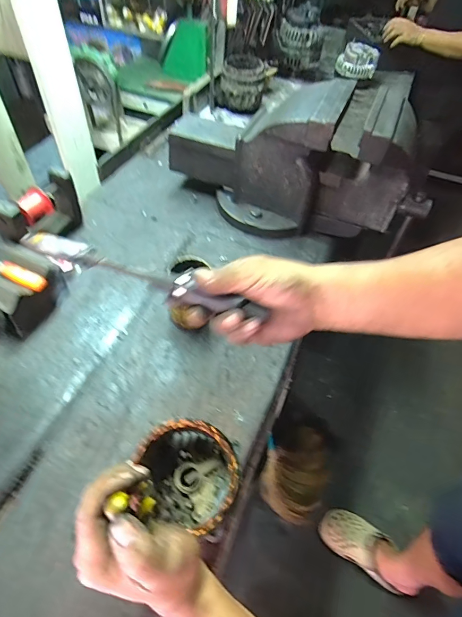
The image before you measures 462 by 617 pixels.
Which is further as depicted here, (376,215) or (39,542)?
(376,215)

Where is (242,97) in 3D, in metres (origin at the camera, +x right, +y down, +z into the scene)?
(0.034, -0.635, 1.092)

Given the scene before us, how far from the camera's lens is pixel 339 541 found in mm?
1129

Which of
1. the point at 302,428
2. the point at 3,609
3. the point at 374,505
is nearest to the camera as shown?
the point at 3,609

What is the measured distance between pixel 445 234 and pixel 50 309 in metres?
2.400

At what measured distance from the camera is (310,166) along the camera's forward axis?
28.12 inches

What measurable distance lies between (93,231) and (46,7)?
1.489ft

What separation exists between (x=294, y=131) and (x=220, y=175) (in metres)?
0.244

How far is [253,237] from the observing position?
822 millimetres

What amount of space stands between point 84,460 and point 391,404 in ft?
4.350

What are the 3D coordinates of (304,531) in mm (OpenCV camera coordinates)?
(244, 737, 1204)

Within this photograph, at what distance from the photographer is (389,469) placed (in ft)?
4.436

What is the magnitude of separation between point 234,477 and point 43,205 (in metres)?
0.585

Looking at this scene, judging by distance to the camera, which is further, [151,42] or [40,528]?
[151,42]

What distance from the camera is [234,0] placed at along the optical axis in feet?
2.861

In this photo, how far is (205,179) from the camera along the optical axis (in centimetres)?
89.0

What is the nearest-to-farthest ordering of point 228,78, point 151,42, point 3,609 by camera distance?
1. point 3,609
2. point 228,78
3. point 151,42

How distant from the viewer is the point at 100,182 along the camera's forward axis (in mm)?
940

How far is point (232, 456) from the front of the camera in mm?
431

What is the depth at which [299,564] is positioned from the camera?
1149 millimetres

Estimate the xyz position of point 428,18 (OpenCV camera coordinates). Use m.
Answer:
(0.885, -1.299, 1.629)

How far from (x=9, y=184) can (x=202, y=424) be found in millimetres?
1105
